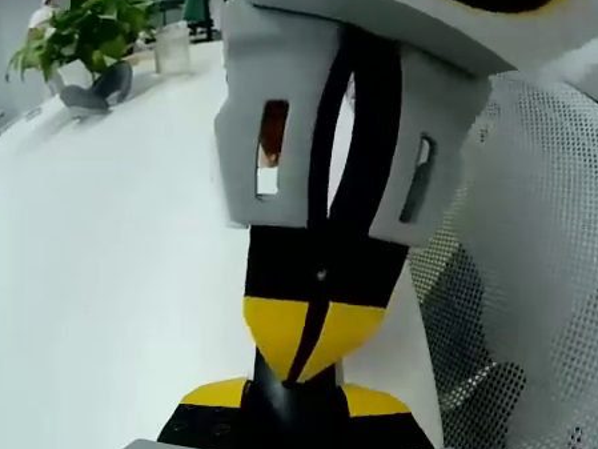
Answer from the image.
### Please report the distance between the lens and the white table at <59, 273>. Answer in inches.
6.6

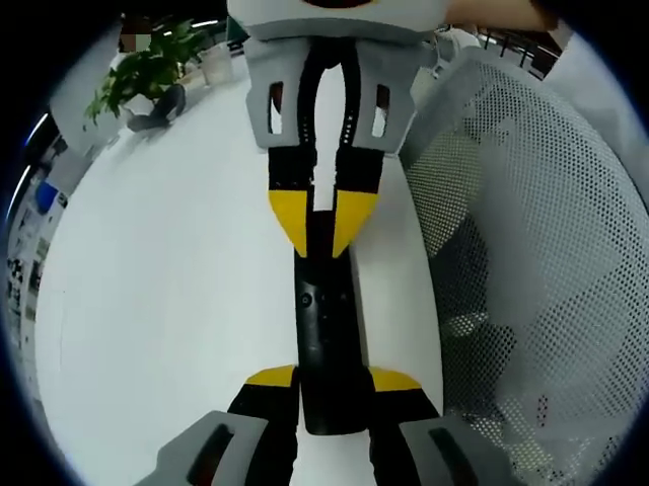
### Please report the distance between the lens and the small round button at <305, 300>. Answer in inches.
5.0

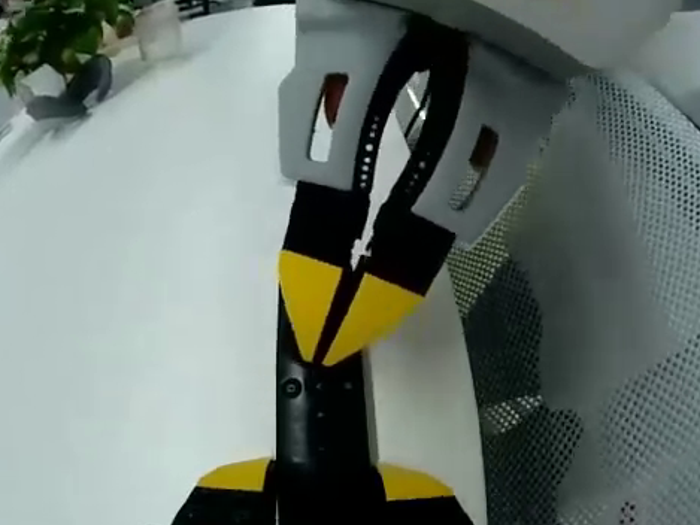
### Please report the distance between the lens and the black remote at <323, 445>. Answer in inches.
4.2

